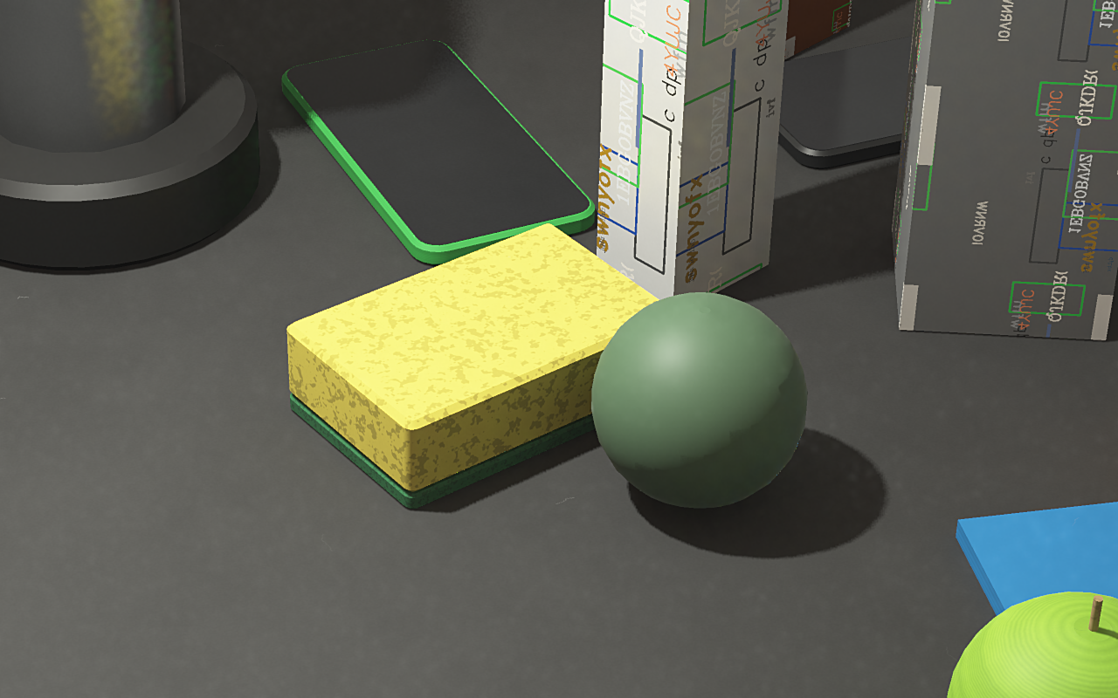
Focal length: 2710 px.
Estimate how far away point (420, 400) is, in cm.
83.3
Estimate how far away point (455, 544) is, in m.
0.828
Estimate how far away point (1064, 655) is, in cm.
69.5
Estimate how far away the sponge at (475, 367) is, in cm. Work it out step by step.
True span ~ 11.8 cm
Opposite edges: (316, 430), (655, 297)
Apparent span = sqrt((655 - 316)**2 + (430 - 297)**2) = 364 px
Distance from the camera = focal length * true span / apparent span = 2710 * 11.8 / 364 = 87.9 cm
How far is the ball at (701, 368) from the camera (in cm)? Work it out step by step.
True span ~ 6.5 cm
Opposite edges: (689, 507), (708, 293)
Apparent span = sqrt((708 - 689)**2 + (507 - 293)**2) = 215 px
Distance from the camera = focal length * true span / apparent span = 2710 * 6.5 / 215 = 81.9 cm
